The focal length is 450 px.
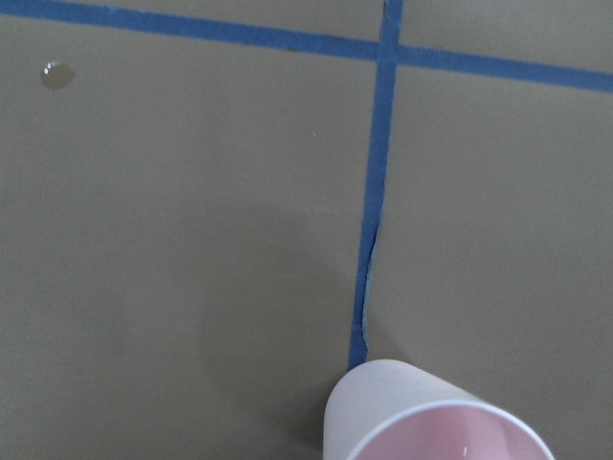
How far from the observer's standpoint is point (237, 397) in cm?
21.6

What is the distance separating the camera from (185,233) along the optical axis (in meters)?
0.214

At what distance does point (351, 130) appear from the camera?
0.220 m

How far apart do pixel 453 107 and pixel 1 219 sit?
22.4cm

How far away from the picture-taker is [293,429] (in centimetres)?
21.8

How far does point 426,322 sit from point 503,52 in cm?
14.3

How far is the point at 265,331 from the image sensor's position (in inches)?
8.54

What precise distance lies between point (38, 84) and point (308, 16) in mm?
132

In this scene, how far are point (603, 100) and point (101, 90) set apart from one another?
253 mm

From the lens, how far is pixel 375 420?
15.8cm

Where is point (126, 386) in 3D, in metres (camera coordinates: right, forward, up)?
(-0.086, 0.212, -0.073)

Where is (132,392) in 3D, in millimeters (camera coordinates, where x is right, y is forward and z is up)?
(-83, 212, -76)

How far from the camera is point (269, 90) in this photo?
8.53 inches

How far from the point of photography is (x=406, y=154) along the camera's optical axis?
22.2 centimetres

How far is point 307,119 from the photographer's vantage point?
8.59 inches

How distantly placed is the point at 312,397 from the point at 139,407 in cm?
8.3

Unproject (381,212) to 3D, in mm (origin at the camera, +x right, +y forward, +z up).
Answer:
(37, 221, 10)

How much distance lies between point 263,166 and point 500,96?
0.411ft
